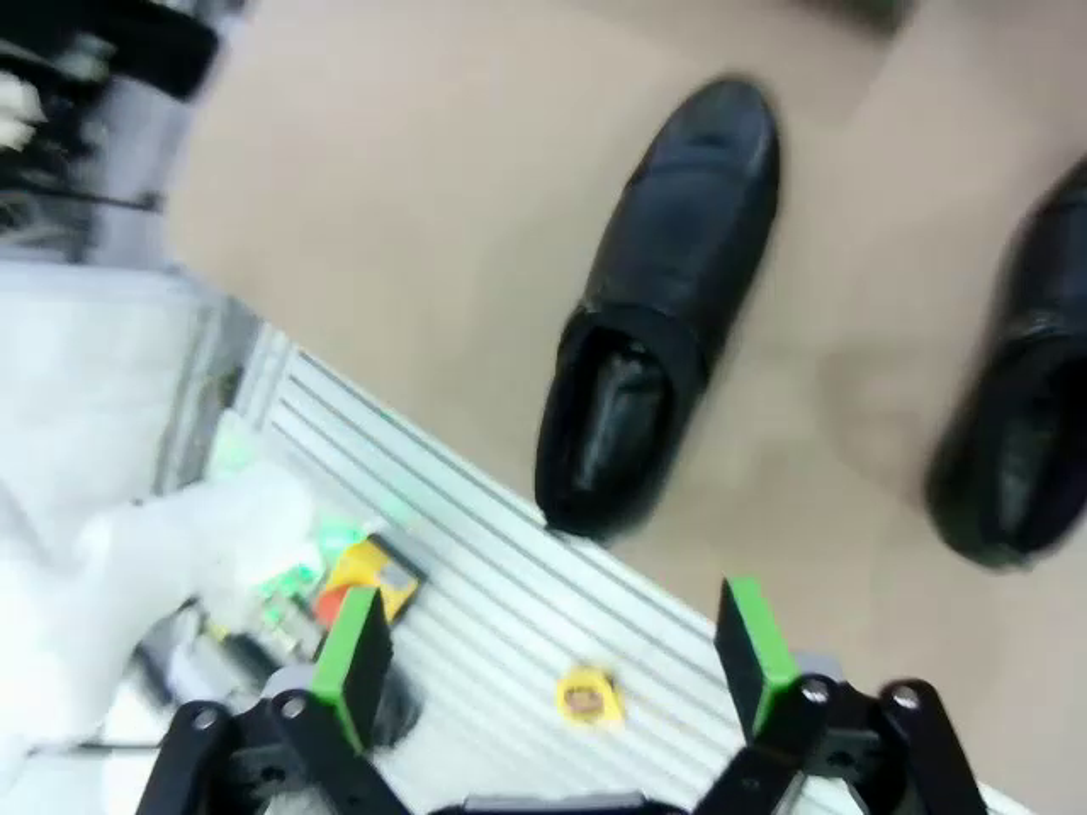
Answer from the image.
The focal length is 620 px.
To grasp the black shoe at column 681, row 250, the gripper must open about 0.072 meters.
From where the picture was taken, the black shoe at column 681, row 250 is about 0.286 meters away.
